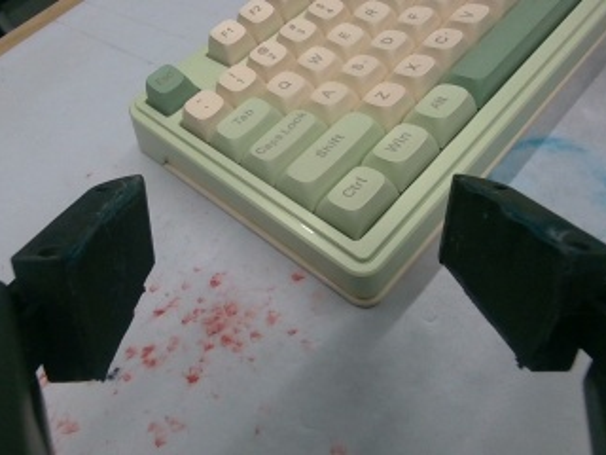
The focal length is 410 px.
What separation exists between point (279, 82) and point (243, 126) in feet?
0.09

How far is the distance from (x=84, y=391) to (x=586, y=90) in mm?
228

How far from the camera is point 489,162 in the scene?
0.498ft

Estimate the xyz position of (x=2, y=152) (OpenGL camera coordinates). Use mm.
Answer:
(-183, 46, -236)

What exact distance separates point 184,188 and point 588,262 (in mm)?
158

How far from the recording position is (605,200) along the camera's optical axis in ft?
0.48

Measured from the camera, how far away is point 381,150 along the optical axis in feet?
0.46

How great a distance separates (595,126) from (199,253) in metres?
0.16

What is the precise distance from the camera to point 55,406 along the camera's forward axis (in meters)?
0.14

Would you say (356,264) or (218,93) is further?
(218,93)

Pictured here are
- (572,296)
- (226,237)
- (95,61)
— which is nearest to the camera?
(572,296)

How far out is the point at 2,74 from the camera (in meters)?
0.30

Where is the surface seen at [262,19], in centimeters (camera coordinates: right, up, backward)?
(-1.9, 9.7, -18.9)

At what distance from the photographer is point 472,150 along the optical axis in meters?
0.14

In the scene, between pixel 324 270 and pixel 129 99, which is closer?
pixel 324 270

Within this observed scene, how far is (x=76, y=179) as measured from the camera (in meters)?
0.21

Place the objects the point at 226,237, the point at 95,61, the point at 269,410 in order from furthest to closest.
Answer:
the point at 95,61, the point at 226,237, the point at 269,410

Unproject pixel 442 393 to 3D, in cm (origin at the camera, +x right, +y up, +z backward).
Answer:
(4.0, -4.8, -12.0)

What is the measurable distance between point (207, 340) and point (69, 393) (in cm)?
5.3

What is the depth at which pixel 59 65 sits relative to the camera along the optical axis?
0.29 m

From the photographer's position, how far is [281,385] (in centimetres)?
12.9

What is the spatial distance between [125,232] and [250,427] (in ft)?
0.24

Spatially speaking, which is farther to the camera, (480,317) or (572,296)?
(480,317)
